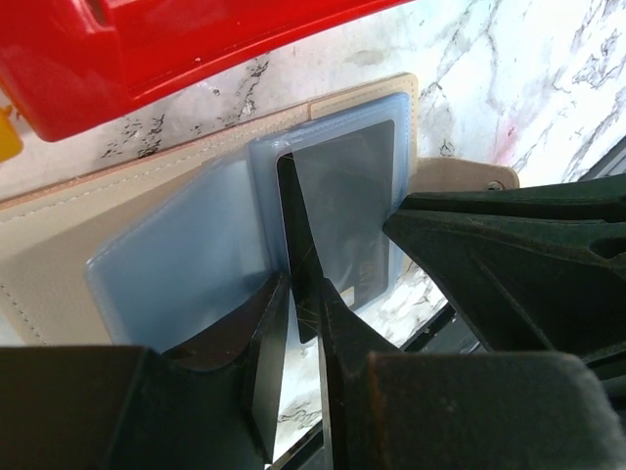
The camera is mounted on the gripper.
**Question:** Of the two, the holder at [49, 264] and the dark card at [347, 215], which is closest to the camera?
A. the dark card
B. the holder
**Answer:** B

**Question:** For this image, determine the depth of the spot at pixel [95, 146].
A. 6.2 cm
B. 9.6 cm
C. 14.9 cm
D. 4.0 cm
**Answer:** B

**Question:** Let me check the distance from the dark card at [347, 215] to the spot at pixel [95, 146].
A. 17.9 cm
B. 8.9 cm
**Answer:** B

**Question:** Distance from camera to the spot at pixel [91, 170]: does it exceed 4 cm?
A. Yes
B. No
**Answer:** A

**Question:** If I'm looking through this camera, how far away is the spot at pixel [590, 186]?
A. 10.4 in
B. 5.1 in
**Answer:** B

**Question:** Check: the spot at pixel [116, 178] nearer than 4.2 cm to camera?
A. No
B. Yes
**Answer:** A

